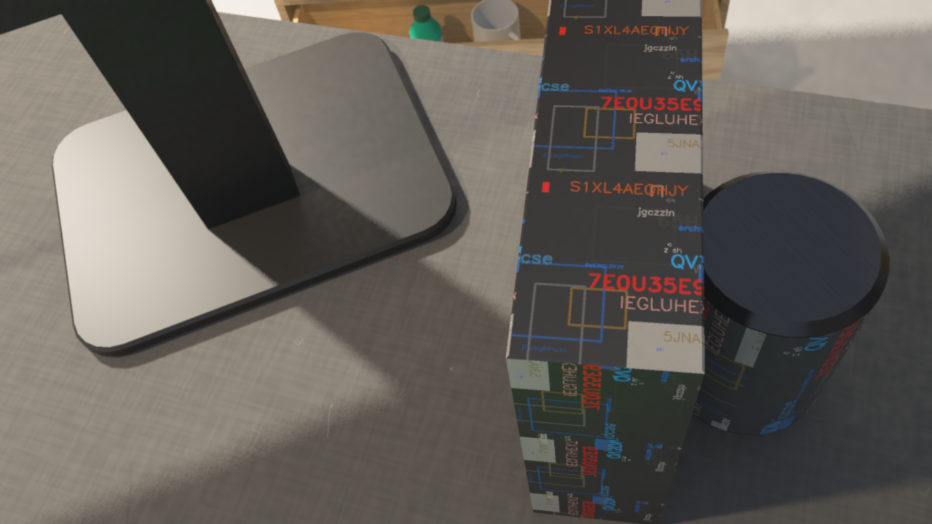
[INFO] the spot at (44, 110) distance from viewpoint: 21.9 inches
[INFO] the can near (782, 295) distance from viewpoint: 12.1 inches
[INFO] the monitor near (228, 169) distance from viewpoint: 17.6 inches
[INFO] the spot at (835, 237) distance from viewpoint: 12.5 inches
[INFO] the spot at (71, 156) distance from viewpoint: 20.4 inches
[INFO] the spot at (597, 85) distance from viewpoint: 11.5 inches
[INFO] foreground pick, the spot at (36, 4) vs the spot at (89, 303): the spot at (36, 4)
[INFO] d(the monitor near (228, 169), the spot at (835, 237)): 11.6 inches
